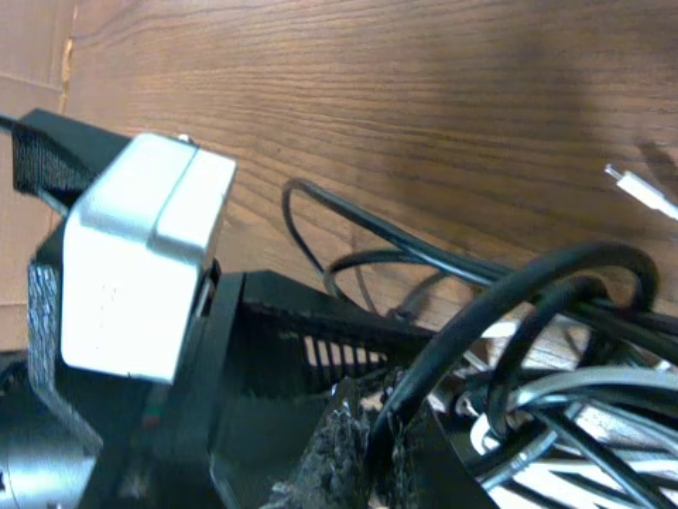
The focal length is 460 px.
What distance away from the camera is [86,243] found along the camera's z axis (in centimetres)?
9.0

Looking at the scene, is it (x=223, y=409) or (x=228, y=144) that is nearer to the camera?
(x=223, y=409)

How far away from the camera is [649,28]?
0.184 metres

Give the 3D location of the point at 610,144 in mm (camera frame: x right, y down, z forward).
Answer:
(120, -48, 194)

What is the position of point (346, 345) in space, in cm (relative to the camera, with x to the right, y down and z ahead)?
(0.3, 3.3, 16.4)

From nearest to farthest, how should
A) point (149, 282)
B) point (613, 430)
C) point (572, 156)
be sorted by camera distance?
point (149, 282)
point (613, 430)
point (572, 156)

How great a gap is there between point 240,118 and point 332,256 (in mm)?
172

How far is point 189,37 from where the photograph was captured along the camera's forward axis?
1.593 feet

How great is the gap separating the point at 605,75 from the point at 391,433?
0.199 m

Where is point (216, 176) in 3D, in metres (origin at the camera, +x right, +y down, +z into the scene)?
(-0.028, -0.018, 0.107)

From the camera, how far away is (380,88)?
29.2 centimetres

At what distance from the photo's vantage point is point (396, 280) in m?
0.278

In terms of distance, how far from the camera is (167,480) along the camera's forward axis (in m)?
0.113

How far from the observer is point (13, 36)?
763mm

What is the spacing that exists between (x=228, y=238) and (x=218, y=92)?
0.460 feet

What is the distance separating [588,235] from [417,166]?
106 millimetres

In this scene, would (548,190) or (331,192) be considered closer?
(548,190)

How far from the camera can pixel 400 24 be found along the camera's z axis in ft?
0.926

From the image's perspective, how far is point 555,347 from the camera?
0.208 metres

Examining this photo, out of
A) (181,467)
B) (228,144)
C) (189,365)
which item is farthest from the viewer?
(228,144)

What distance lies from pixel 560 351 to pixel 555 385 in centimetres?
9.7

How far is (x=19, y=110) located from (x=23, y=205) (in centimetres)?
15.6

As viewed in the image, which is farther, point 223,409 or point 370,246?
point 370,246
